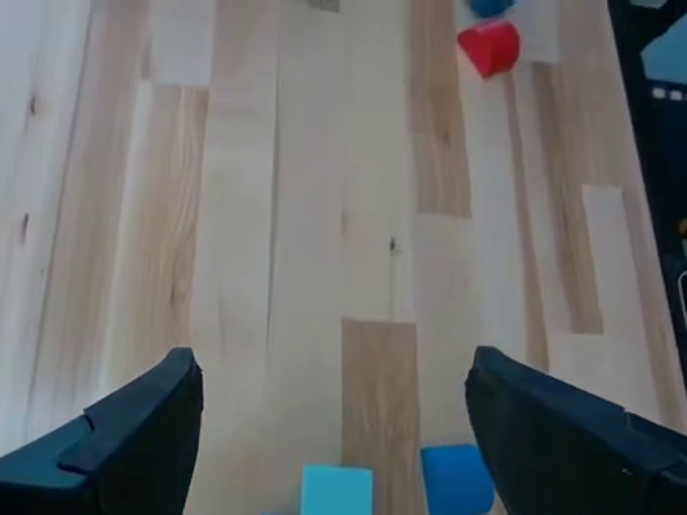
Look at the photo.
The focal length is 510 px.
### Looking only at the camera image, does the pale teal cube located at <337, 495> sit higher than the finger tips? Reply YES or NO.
NO

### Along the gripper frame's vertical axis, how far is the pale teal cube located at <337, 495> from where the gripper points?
12.7 centimeters down

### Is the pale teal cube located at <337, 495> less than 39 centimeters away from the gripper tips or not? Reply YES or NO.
YES

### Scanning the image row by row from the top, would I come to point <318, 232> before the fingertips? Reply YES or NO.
YES

